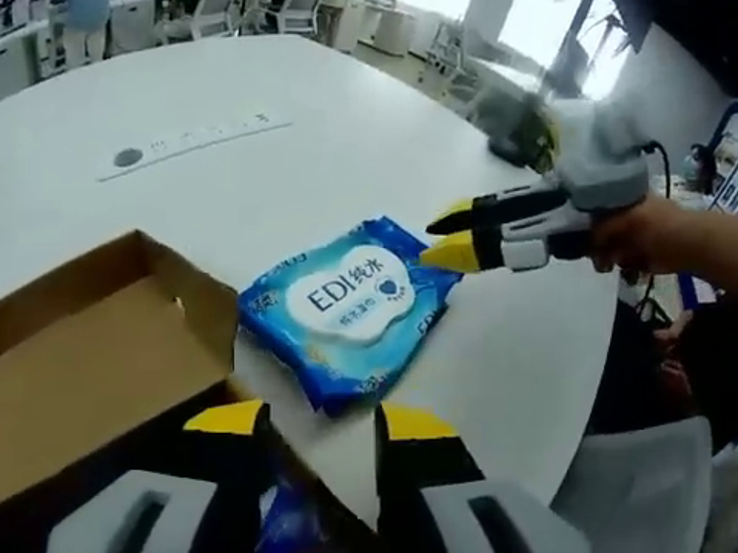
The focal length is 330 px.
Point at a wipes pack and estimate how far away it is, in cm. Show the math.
Location: (345, 304)
Endpoints: (307, 251), (407, 364)
Span in the image = sqrt((407 - 307)**2 + (364 - 251)**2) = 151 px
Real span ~ 11.7 cm
Depth = focal length * real span / span in the image = 330 * 11.7 / 151 = 25.6 cm
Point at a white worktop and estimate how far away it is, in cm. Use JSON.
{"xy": [124, 208], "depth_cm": 30.0}
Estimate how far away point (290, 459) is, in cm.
12.5
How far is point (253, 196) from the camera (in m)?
0.347
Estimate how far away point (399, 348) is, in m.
0.221
